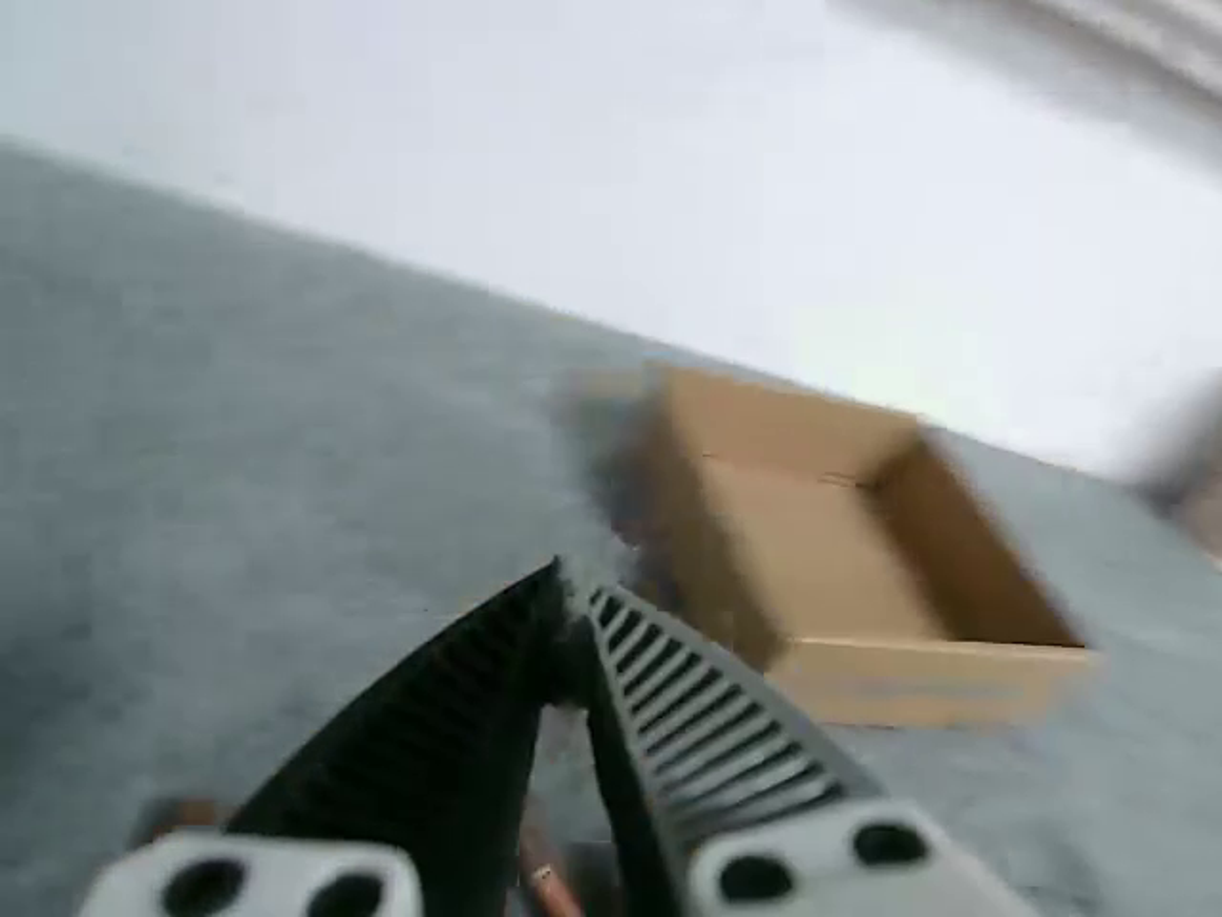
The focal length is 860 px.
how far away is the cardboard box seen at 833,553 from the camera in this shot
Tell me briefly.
Roughly 403 mm.
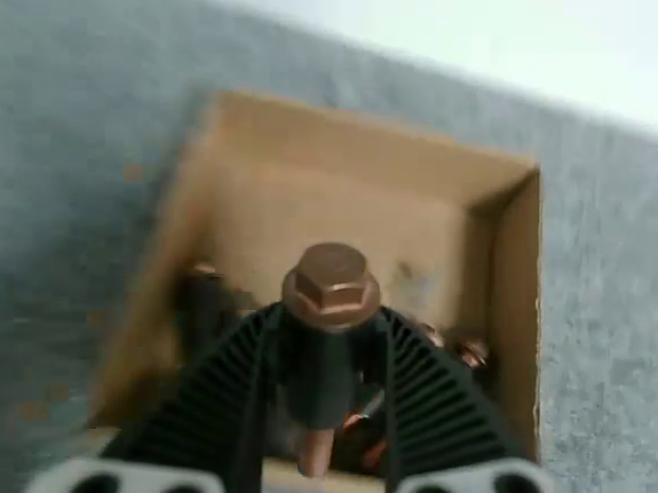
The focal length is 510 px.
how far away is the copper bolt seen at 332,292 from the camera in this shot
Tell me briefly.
Roughly 105 mm.
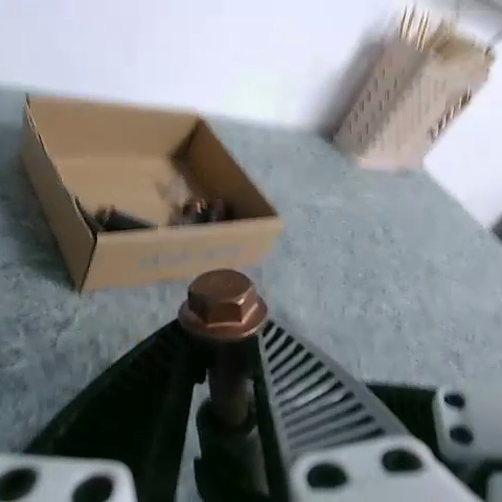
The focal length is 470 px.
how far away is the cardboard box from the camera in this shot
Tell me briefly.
Roughly 391 mm.
